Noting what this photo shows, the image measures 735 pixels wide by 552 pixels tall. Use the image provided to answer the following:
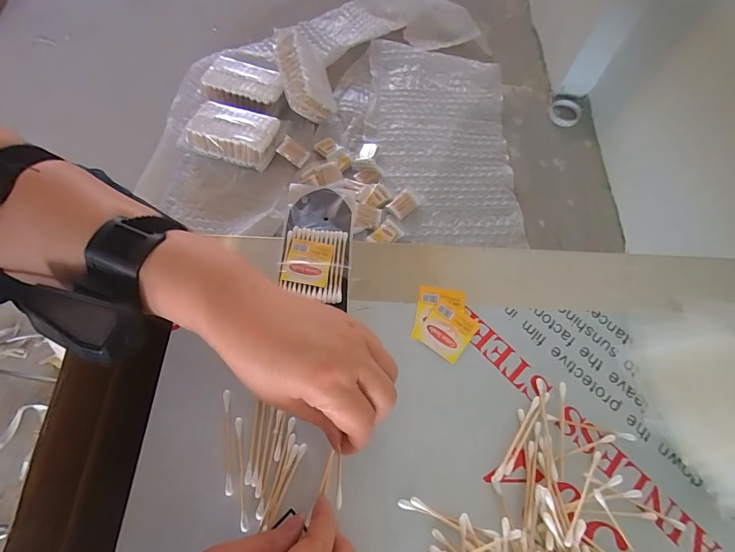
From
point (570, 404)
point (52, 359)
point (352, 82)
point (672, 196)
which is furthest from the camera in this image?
point (352, 82)

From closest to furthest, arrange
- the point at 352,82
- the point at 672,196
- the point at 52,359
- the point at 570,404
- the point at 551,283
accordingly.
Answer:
the point at 570,404, the point at 551,283, the point at 52,359, the point at 672,196, the point at 352,82

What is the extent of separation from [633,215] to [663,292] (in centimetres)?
77.7

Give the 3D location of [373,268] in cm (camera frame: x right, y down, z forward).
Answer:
(0.5, -0.7, 33.9)

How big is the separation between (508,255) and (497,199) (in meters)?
0.632

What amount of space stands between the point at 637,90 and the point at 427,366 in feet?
3.414

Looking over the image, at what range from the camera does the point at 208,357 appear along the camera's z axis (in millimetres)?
295

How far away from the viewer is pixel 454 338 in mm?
311

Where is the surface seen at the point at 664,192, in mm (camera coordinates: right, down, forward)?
(731, -207, 911)

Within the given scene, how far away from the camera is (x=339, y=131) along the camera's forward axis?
99.8cm

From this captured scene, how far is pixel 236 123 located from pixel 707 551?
1.015 m

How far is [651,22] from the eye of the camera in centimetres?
85.1

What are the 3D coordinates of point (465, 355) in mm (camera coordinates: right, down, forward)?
(81, 66, 307)

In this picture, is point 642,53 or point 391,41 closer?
point 642,53

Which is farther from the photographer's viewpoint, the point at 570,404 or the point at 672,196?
the point at 672,196

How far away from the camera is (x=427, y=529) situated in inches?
10.05

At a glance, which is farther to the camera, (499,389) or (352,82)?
(352,82)

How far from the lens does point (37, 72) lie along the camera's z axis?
44.79 inches

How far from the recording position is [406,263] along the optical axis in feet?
1.125

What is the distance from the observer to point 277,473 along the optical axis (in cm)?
26.5

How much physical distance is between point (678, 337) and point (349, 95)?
0.981 m

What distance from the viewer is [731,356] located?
0.302m

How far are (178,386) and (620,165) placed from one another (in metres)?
1.108
